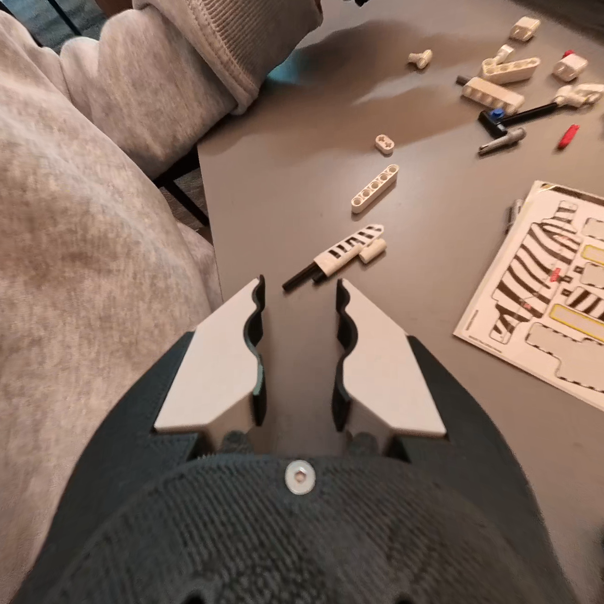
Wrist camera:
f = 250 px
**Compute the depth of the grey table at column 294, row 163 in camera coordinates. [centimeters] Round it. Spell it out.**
twenty centimetres

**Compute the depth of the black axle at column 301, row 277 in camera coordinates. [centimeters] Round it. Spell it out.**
sixteen centimetres

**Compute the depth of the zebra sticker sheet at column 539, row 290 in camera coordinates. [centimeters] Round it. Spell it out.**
thirteen centimetres

